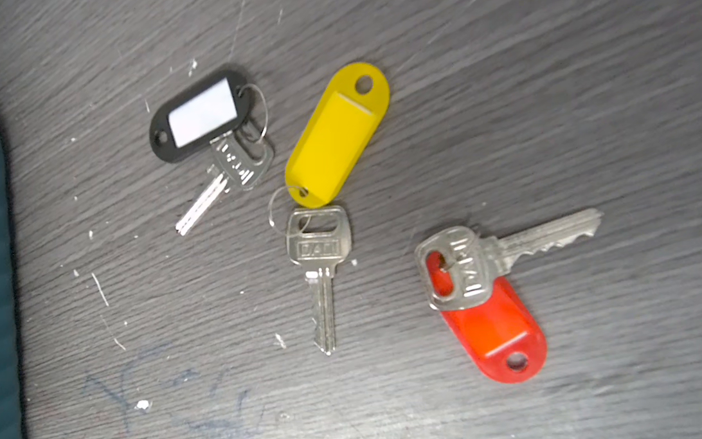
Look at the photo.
[INFO] nearer the camera, the spot at [87, 324] or the spot at [421, 207]: The spot at [421, 207]
[INFO] distance the spot at [319, 209] to the spot at [585, 315]: 9 centimeters
[INFO] farther from lens, the spot at [179, 313] or the spot at [489, 46]: The spot at [179, 313]
[INFO] the spot at [319, 209] z distance from camera: 16 centimeters
[INFO] which farther the spot at [139, 230] vs the spot at [585, 315]: The spot at [139, 230]
